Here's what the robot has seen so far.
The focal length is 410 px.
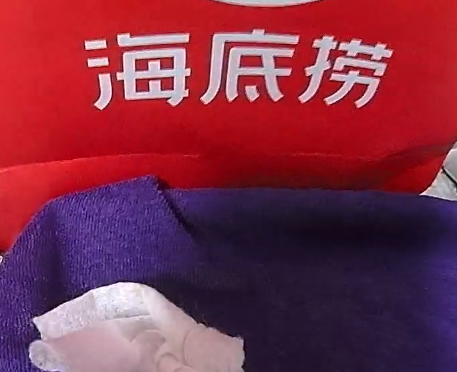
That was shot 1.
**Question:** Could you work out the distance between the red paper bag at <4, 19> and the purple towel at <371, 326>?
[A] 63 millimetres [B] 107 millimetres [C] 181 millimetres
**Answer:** [C]

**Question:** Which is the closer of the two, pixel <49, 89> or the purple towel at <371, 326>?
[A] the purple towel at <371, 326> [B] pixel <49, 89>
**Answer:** [B]

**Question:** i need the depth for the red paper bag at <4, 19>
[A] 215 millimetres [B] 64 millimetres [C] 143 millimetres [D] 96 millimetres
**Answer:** [D]

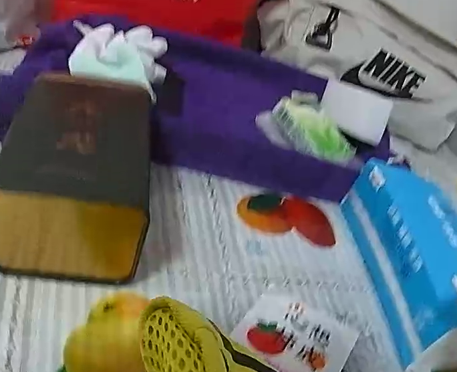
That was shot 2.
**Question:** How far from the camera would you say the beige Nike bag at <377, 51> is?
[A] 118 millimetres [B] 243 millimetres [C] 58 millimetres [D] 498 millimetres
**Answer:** [D]

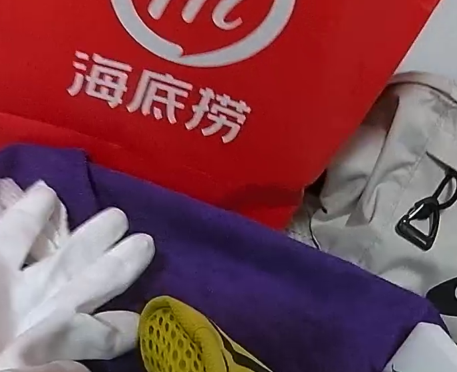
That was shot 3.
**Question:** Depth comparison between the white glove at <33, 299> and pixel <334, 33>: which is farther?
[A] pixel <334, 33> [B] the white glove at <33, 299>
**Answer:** [A]

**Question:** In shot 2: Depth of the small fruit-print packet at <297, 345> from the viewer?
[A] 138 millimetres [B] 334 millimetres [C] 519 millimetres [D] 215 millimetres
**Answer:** [D]

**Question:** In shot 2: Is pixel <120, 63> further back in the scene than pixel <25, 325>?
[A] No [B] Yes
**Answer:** [B]

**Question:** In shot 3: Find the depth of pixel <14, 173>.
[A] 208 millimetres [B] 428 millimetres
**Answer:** [A]

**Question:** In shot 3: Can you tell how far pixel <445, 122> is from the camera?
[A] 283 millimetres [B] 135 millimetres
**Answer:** [A]

